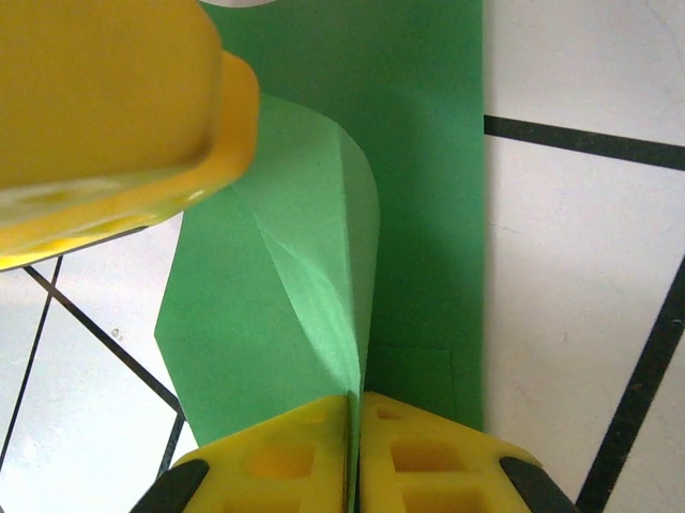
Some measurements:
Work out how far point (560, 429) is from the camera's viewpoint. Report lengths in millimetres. 75 mm
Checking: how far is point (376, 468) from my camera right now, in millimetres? 61 mm
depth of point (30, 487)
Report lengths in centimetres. 17.3 cm
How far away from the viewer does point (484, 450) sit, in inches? 2.6 in
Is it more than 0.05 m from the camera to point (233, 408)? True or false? true
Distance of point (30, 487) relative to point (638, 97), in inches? 9.5 in
